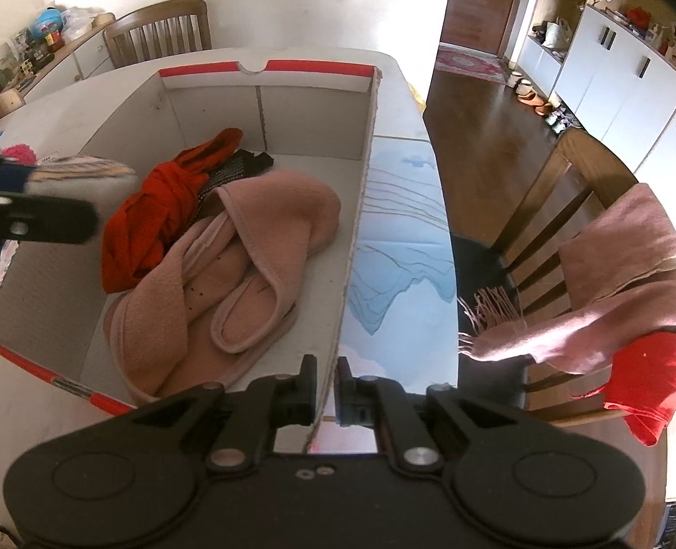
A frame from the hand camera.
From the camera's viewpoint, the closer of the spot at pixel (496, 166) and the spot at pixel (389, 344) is the spot at pixel (389, 344).
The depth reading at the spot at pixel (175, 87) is 25.1 centimeters.
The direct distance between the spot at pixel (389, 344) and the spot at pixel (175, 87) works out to 30.1 centimeters.
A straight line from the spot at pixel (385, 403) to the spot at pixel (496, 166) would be 168.9 centimeters long.
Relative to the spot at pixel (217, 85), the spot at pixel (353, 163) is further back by 6.7 centimeters.
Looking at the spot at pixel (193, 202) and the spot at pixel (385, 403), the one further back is the spot at pixel (193, 202).
